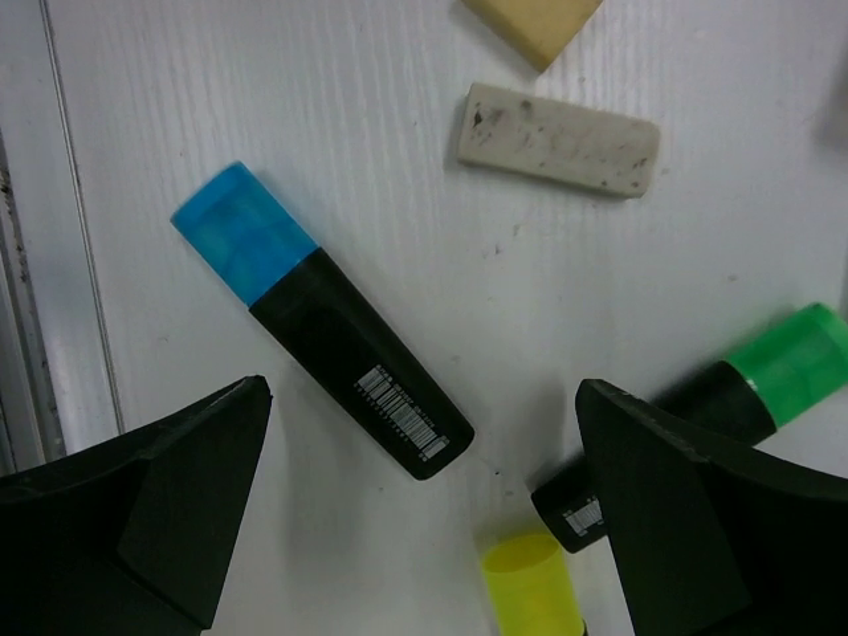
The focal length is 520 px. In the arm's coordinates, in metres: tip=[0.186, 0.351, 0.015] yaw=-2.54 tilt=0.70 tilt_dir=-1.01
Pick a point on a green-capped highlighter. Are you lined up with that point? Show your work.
Green-capped highlighter: at (722, 404)
Going straight down, the gripper lands at: (419, 387)
Gap right in the image ~ 0.087 m
Gap up in the image ~ -0.005 m
Image right, in the arm's axes = (cos(yaw), sin(yaw)) = (cos(-2.54), sin(-2.54)) = (-0.824, -0.566)
Image up, in the arm's axes = (-sin(yaw), cos(yaw)) = (0.566, -0.824)
Move = gap right * image right + gap up * image up = 0.087 * (-0.824, -0.566) + (-0.005) * (0.566, -0.824) = (-0.075, -0.045) m
Target = tip + move = (0.186, 0.351) + (-0.075, -0.045) = (0.111, 0.306) m
Distance to move = sqrt((-0.075)**2 + (-0.045)**2) = 0.087 m
Lined up (within 0.02 m)? 0.087 >= 0.02, so no
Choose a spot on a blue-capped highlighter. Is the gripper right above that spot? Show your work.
Blue-capped highlighter: at (323, 345)
Going straight down, the gripper lands at: (419, 387)
Gap right in the image ~ -0.026 m
Gap up in the image ~ 0.013 m
Image right, in the arm's axes = (cos(yaw), sin(yaw)) = (cos(-2.54), sin(-2.54)) = (-0.824, -0.566)
Image up, in the arm's axes = (-sin(yaw), cos(yaw)) = (0.566, -0.824)
Move = gap right * image right + gap up * image up = -0.026 * (-0.824, -0.566) + 0.013 * (0.566, -0.824) = (0.029, 0.004) m
Target = tip + move = (0.186, 0.351) + (0.029, 0.004) = (0.215, 0.355) m
Distance to move = sqrt(0.029**2 + 0.004**2) = 0.029 m
Lined up (within 0.02 m)? 0.029 >= 0.02, so no
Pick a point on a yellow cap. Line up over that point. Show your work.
Yellow cap: at (530, 590)
Going straight down, the gripper lands at: (419, 387)
Gap right in the image ~ 0.034 m
Gap up in the image ~ -0.064 m
Image right, in the arm's axes = (cos(yaw), sin(yaw)) = (cos(-2.54), sin(-2.54)) = (-0.824, -0.566)
Image up, in the arm's axes = (-sin(yaw), cos(yaw)) = (0.566, -0.824)
Move = gap right * image right + gap up * image up = 0.034 * (-0.824, -0.566) + (-0.064) * (0.566, -0.824) = (-0.064, 0.033) m
Target = tip + move = (0.186, 0.351) + (-0.064, 0.033) = (0.122, 0.384) m
Distance to move = sqrt((-0.064)**2 + 0.033**2) = 0.072 m
Lined up to begin with (within 0.02 m)? 0.072 >= 0.02, so no
